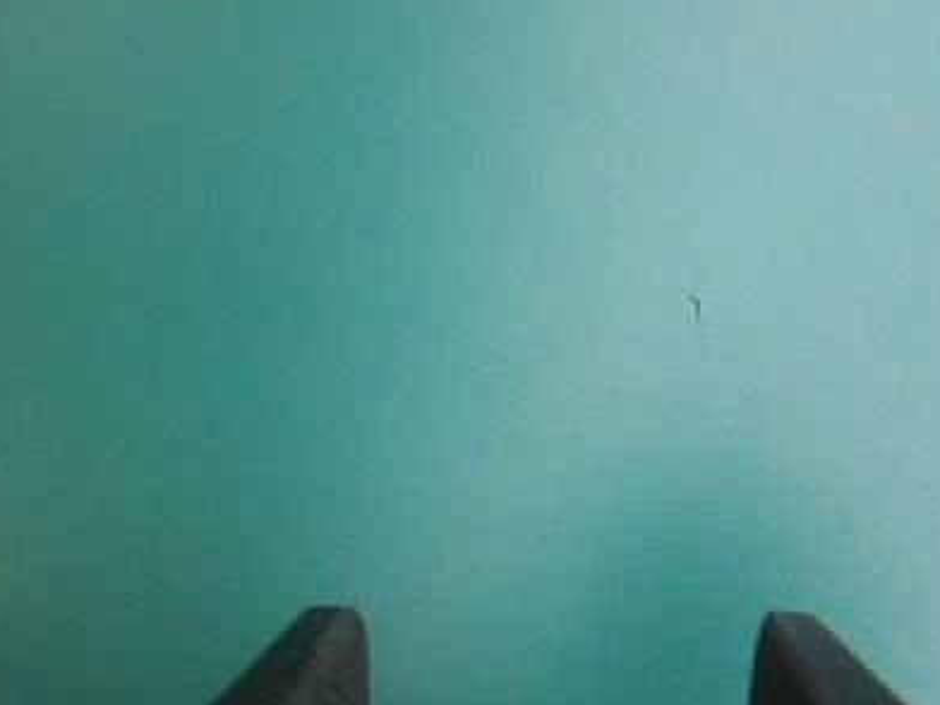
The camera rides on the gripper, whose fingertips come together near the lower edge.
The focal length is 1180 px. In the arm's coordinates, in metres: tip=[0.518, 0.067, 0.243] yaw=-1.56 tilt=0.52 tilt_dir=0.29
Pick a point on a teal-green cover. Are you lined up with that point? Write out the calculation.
Teal-green cover: pixel (742, 224)
Going straight down, the gripper lands at: (650, 615)
Gap right in the picture ≈ 0.021 m
Gap up in the picture ≈ 0.093 m
Picture right, in the arm's axes = (cos(yaw), sin(yaw)) = (cos(-1.56), sin(-1.56)) = (0.011, -1.000)
Picture up, in the arm's axes = (-sin(yaw), cos(yaw)) = (1.000, 0.011)
Move = gap right × picture right + gap up × picture up = 0.021 × (0.011, -1.000) + 0.093 × (1.000, 0.011) = (0.093, -0.020) m
Goal = tip + move = (0.518, 0.067) + (0.093, -0.020) = (0.611, 0.047) m
Length of the move = √(0.093² + (-0.020)²) = 0.095 m
Lined up (within 0.02 m)? 0.095 ≥ 0.02, so no
